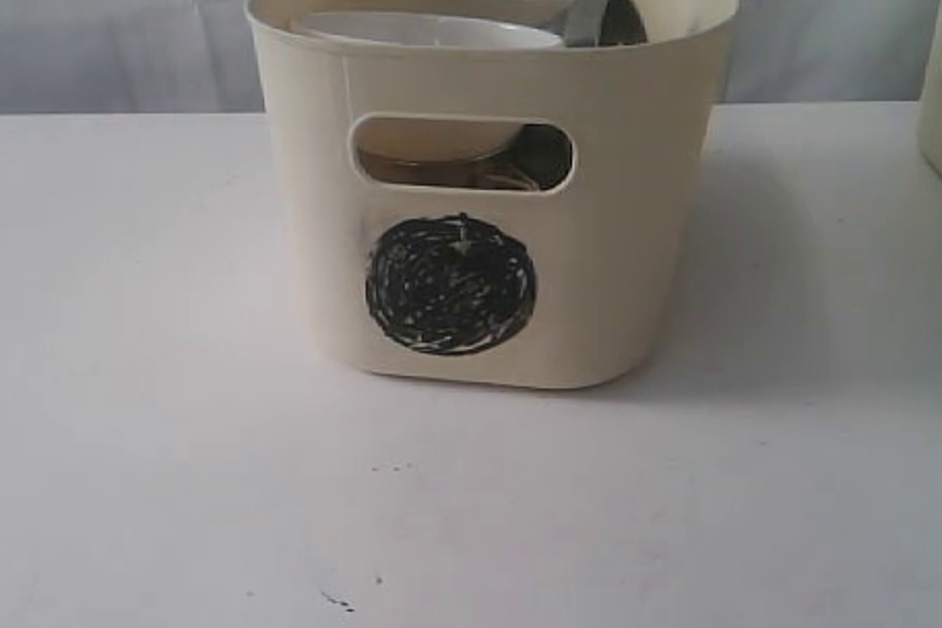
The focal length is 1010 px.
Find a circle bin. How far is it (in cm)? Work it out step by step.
Pixel: (534, 290)
Opposite edges: (281, 192), (691, 192)
Size in the image = 691 - 281 = 410 px
True size: about 15.2 cm
Distance = focal length * true size / size in the image = 1010 * 15.2 / 410 = 37.4 cm
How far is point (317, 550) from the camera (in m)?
0.35
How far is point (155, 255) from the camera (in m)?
0.54
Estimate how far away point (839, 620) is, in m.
0.32
